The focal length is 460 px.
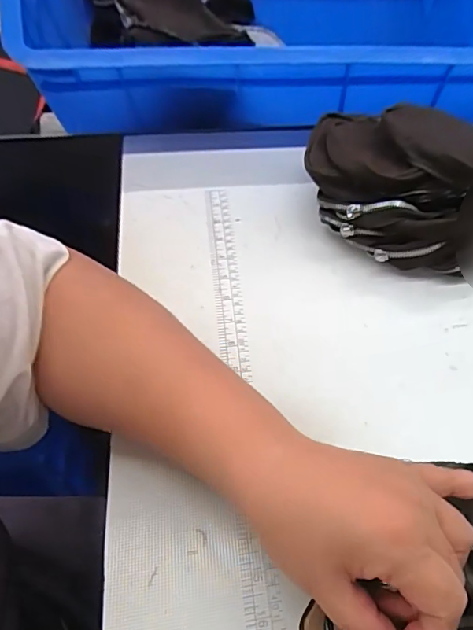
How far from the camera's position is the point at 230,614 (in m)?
0.239

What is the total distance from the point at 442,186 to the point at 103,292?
0.942 feet

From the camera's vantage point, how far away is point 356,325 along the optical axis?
14.97 inches

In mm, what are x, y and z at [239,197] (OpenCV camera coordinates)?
(12, -106, 506)

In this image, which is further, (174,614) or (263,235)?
(263,235)

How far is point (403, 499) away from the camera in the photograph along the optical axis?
0.192 m

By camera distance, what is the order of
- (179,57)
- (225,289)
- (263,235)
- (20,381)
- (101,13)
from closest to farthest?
(20,381), (225,289), (263,235), (179,57), (101,13)

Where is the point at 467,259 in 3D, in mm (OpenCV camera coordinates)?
(208, -47, 399)

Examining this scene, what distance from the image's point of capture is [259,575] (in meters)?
0.251

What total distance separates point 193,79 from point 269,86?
0.076 metres

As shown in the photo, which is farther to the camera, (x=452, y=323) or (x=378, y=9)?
(x=378, y=9)

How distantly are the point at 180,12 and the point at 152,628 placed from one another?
63.1cm

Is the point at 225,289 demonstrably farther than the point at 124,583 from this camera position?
Yes

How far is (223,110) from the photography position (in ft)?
1.899

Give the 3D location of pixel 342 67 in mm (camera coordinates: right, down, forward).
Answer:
(118, -241, 528)

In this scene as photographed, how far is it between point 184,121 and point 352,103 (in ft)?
0.608

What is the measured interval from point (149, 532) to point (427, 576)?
0.583ft

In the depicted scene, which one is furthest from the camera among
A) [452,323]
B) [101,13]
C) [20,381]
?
[101,13]

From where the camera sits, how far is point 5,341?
0.283 m

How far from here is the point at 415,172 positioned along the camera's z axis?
16.08 inches

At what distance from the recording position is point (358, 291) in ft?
1.330

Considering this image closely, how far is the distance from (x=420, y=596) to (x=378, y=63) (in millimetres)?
517

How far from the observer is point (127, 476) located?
309 millimetres
